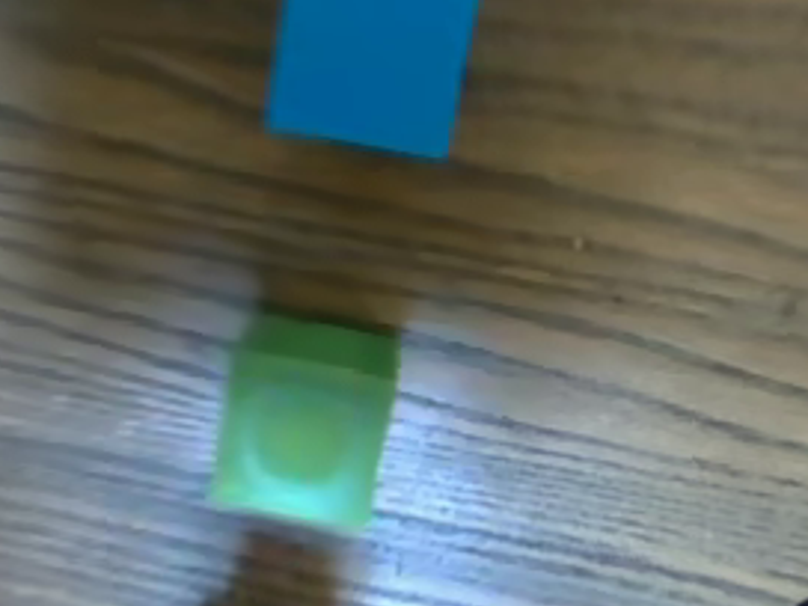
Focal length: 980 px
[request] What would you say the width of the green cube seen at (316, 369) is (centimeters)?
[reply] 2.4 cm
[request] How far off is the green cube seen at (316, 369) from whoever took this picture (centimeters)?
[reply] 14.5 cm
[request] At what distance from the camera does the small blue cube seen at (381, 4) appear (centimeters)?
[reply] 13.2 cm
